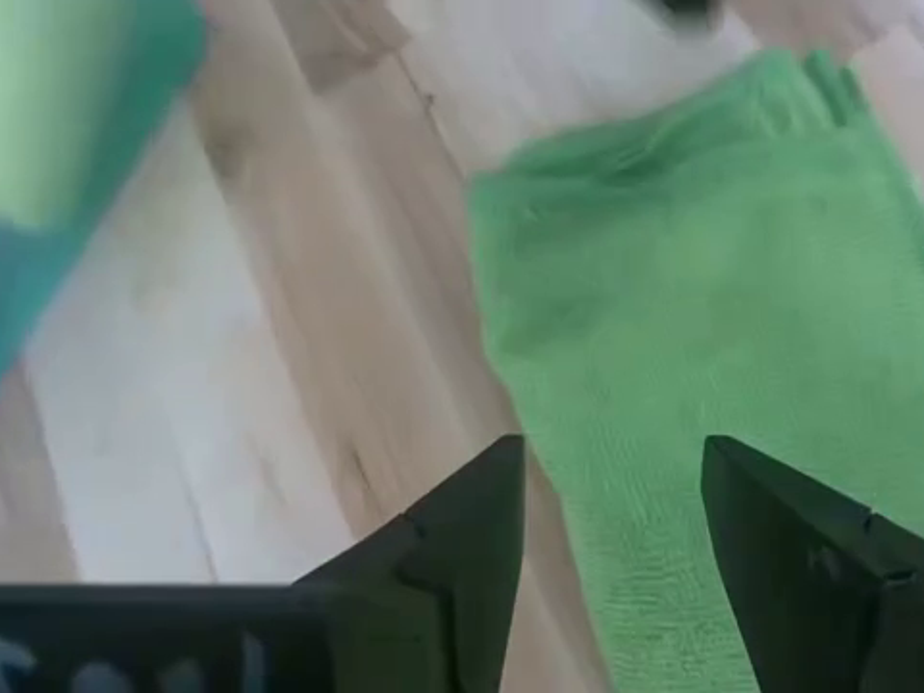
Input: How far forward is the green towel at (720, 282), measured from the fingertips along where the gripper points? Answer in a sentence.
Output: Along the tool axis, the green towel at (720, 282) sits beyond the tool tip by 6.9cm.
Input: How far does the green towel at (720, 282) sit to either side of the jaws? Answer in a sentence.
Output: With respect to the gripper tips, the lateral displacement of the green towel at (720, 282) is 3.5cm right.
